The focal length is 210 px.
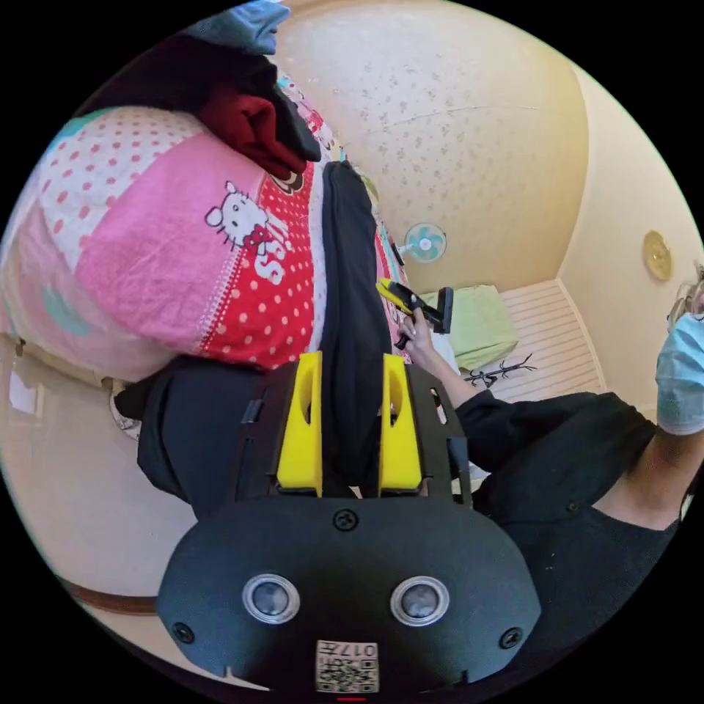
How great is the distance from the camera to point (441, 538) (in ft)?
0.134

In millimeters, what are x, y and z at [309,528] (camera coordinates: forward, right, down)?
(44, -12, 45)

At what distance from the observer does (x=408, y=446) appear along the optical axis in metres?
0.073

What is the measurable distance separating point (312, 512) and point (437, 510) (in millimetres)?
35

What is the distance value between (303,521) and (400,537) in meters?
0.026

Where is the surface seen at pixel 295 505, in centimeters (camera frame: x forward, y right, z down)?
(4.9, -1.7, 4.1)

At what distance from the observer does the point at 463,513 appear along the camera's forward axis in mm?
46

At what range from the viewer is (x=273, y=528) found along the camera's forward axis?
0.043 m

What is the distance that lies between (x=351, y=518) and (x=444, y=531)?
0.027 metres

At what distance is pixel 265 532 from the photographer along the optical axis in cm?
4.1

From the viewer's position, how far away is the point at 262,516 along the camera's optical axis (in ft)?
0.147

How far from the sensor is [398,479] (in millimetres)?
63

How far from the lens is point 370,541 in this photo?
0.137 ft

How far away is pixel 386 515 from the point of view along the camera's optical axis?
0.047m

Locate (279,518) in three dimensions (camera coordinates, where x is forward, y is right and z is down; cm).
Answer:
(4.5, -2.1, 4.4)
